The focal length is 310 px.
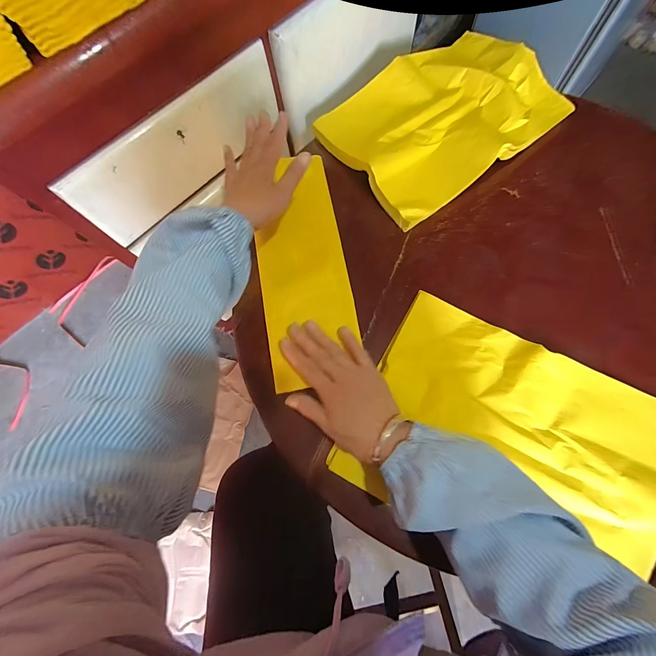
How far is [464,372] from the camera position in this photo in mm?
396

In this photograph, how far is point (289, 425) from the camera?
39.8 cm

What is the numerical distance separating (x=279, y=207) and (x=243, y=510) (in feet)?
1.26

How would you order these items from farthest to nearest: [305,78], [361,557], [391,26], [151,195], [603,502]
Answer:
[361,557], [391,26], [305,78], [151,195], [603,502]

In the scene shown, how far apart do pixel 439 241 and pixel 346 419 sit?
307 millimetres

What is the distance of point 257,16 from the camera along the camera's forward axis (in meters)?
0.40

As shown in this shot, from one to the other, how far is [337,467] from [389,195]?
0.38 m

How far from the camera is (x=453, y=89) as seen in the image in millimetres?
512

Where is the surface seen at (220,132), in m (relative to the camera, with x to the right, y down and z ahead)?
(-0.158, -0.289, 0.453)

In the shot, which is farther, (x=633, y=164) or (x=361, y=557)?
(x=361, y=557)

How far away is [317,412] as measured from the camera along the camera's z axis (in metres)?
0.35

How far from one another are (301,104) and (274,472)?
600 millimetres

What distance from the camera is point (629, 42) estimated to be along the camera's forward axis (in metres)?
1.21

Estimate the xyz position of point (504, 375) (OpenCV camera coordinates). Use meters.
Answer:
(0.228, 0.062, 0.396)

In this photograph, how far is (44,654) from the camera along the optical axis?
0.448 feet

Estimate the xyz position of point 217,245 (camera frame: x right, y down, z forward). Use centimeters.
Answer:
(-11.0, -8.2, 30.7)

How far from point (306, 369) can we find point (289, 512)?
0.22 meters

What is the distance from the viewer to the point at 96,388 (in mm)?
228

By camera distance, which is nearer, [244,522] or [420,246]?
[244,522]

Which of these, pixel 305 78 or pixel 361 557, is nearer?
pixel 305 78

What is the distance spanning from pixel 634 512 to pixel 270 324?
47.4cm

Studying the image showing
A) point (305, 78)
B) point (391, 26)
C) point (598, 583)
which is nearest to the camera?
point (598, 583)

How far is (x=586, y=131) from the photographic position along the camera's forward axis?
0.50m
